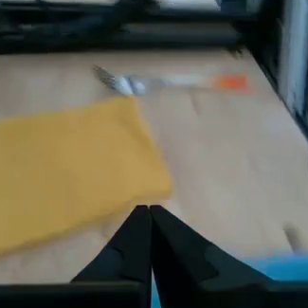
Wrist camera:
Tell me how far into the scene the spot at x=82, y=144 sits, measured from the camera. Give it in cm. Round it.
roughly 26 centimetres
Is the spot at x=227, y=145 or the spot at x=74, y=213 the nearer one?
the spot at x=74, y=213
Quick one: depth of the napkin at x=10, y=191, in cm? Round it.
roughly 22 centimetres
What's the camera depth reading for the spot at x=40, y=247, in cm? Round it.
roughly 21 centimetres
